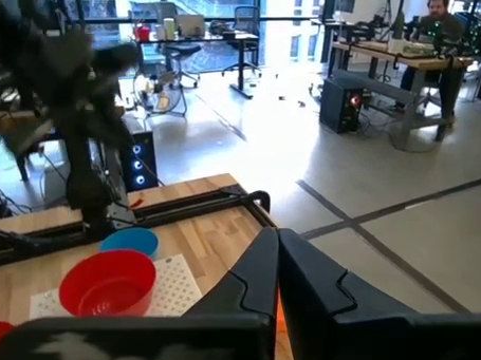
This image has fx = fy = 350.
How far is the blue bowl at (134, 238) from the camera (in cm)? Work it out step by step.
Real span ≈ 11.1 cm
Edge pixels: (106, 237), (157, 245)
Span in pixels = sqrt((157 - 106)^2 + (245 - 237)^2) = 52 px
Distance = focal length * real span / span in pixels = 350 * 11.1 / 52 = 74.7 cm
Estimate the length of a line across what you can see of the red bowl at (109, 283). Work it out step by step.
Real span ≈ 11.9 cm
Edge pixels: (60, 284), (154, 282)
Span in pixels = sqrt((154 - 60)^2 + (284 - 282)^2) = 94 px
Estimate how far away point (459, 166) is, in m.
3.12
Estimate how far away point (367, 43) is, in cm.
344.1
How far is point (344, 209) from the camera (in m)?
2.46
